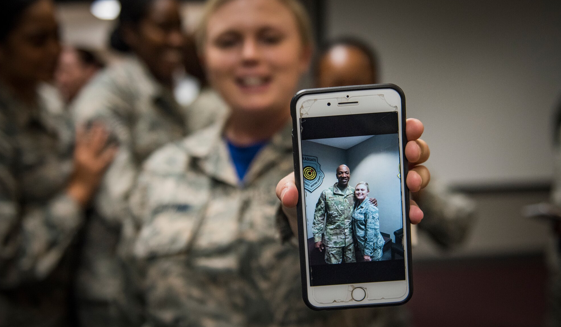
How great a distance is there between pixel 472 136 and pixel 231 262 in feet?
8.01

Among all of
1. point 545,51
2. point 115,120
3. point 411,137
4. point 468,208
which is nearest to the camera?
point 411,137

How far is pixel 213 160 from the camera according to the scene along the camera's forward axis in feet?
2.35

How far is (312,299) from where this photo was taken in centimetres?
38

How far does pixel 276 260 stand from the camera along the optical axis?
629mm

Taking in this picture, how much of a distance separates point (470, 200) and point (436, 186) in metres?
2.19

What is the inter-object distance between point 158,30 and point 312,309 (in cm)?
94

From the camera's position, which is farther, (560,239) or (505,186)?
(505,186)

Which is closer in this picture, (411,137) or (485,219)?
(411,137)

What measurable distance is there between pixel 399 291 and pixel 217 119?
2.59 feet

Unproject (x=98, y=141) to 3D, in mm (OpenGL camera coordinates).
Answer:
(-433, 51, -1021)

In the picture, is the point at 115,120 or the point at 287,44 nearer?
the point at 287,44

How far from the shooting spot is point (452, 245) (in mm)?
830

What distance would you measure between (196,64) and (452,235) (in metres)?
1.04

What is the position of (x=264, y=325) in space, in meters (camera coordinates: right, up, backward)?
(-0.02, -0.24, -0.63)

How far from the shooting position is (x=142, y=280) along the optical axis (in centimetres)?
72

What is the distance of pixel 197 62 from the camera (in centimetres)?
149

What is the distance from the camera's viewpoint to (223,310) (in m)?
0.66

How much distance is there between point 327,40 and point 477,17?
90cm

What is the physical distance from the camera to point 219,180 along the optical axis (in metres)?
0.70

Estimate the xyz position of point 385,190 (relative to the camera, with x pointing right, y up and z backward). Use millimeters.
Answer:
(89, -22, -361)

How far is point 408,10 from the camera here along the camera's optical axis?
2.49m

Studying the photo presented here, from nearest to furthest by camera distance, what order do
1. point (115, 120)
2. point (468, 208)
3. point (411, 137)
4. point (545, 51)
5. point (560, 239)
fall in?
point (411, 137) < point (560, 239) < point (468, 208) < point (115, 120) < point (545, 51)
